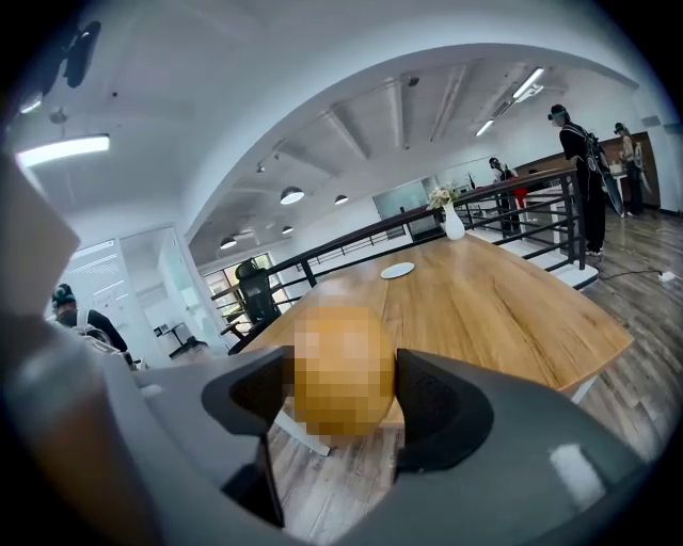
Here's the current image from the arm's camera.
Q1. Does the camera see the white vase from a shorter distance than the point at column 407, row 331?
A1. no

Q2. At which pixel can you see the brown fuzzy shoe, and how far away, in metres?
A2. not in view

Q3. Find the tape measure. Give the pixel, then the depth in metres.
A3. no tape measure in this image

